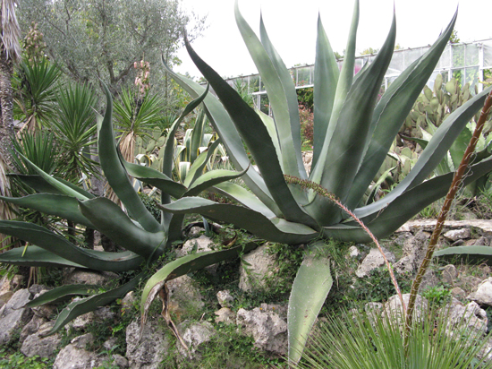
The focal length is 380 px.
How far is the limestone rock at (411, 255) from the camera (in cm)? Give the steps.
Edges: (422, 230), (401, 275)
Actual size ~ 31.3 cm
Size in pixels = sqrt((422 - 401)**2 + (275 - 230)**2) = 50 px
Distance = focal length * actual size / size in pixels = 380 * 31.3 / 50 = 237.9 cm
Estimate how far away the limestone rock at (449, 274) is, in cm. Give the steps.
Edges: (450, 264), (450, 285)
Actual size ~ 13.0 cm
Size in pixels = 285 - 264 = 21 px
Distance = focal length * actual size / size in pixels = 380 * 13.0 / 21 = 235.2 cm
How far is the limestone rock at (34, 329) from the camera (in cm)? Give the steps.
Edges: (44, 317), (20, 343)
Actual size ~ 26.1 cm
Size in pixels = sqrt((44 - 20)**2 + (343 - 317)**2) = 35 px
Distance = focal length * actual size / size in pixels = 380 * 26.1 / 35 = 283.4 cm
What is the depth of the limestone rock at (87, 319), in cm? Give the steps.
Edges: (65, 326), (113, 311)
Actual size ~ 35.1 cm
Size in pixels = sqrt((113 - 65)**2 + (326 - 311)**2) = 50 px
Distance = focal length * actual size / size in pixels = 380 * 35.1 / 50 = 266.8 cm
